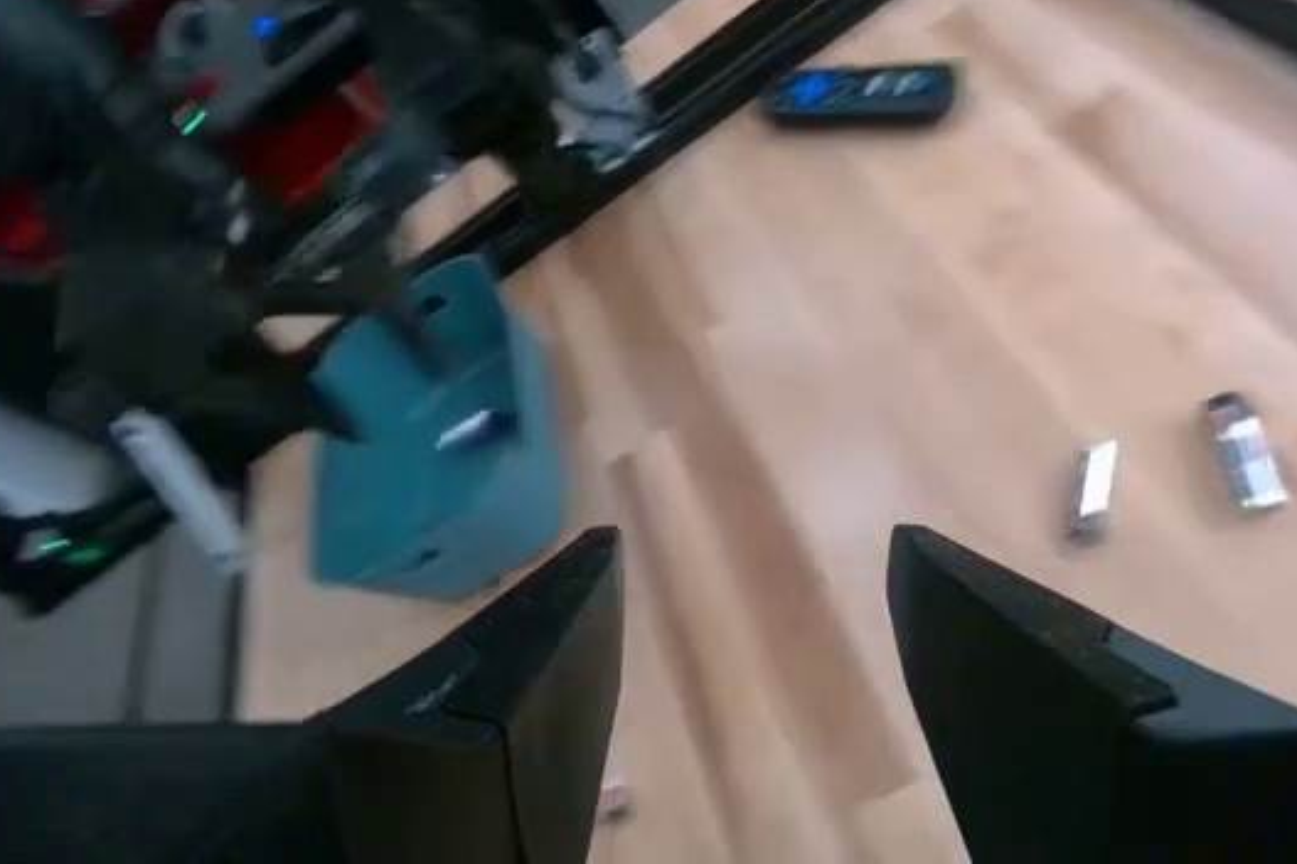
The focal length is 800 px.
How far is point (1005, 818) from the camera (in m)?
0.076
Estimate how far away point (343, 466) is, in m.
0.542
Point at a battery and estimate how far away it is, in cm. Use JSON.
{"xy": [1258, 493], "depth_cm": 30.8}
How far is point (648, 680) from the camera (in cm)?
40.3
